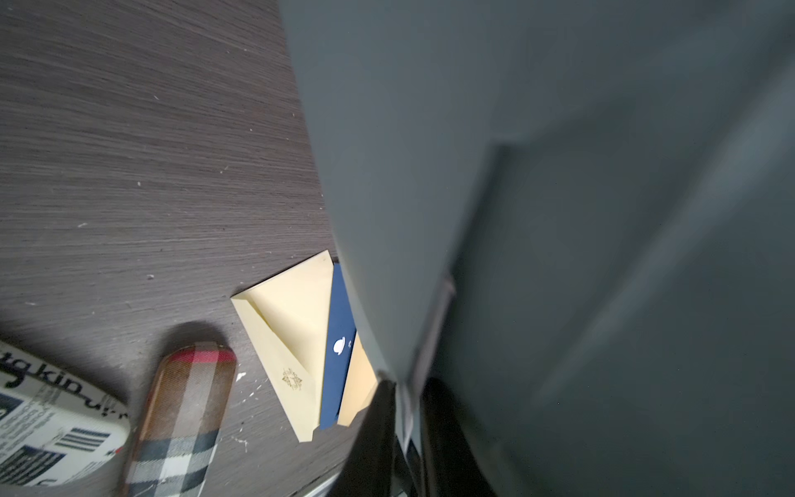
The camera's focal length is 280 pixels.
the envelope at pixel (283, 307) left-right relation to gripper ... left
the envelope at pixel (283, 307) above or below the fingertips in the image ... above
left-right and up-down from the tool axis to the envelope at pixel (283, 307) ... 13.6 cm left; 11.6 cm down
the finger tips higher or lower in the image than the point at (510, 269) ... lower
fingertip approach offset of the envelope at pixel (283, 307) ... 18.1 cm
